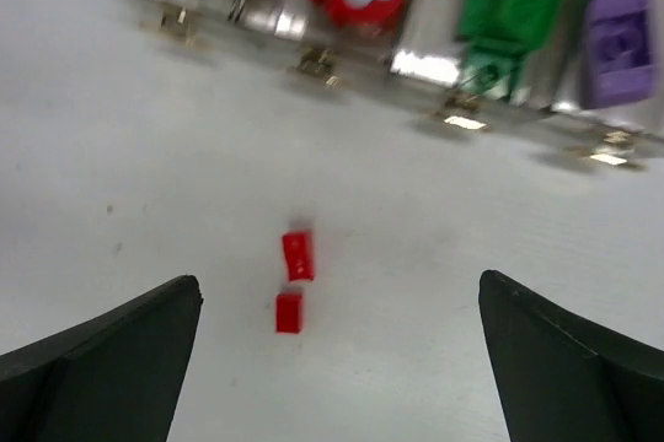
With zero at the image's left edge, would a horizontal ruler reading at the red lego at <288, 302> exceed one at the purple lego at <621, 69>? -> no
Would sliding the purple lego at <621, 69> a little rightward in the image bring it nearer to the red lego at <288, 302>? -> no
